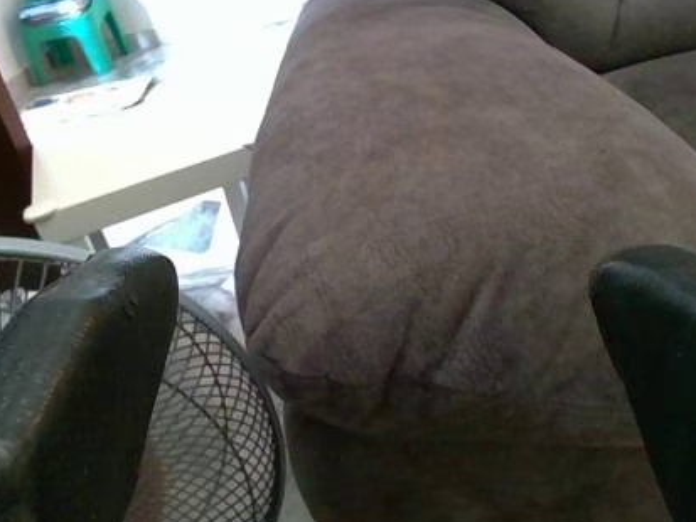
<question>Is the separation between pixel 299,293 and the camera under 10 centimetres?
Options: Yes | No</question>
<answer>No</answer>
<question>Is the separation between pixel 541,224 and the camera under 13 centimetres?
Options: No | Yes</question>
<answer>No</answer>
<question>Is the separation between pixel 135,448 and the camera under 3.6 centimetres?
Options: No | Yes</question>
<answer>No</answer>
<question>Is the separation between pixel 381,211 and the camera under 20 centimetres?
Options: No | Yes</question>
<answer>No</answer>
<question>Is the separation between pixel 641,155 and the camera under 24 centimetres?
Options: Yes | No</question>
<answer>No</answer>
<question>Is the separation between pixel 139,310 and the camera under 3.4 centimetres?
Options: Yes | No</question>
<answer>No</answer>
